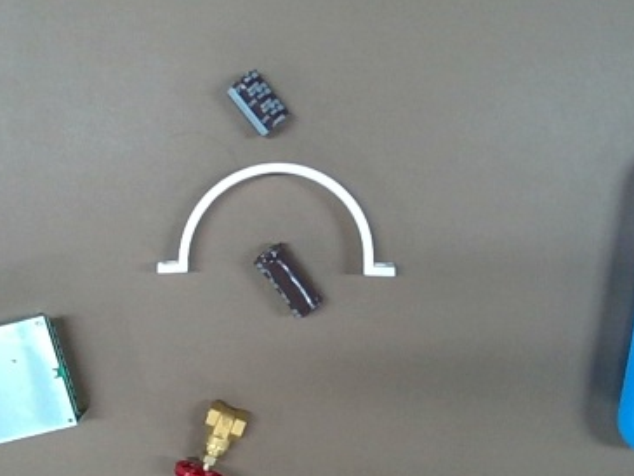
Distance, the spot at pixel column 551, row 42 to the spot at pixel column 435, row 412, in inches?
12.8 in.
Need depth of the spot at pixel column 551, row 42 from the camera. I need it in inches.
23.2 in.
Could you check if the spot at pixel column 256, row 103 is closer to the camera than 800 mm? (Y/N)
Y.
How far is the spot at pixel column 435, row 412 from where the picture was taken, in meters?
0.609 m.
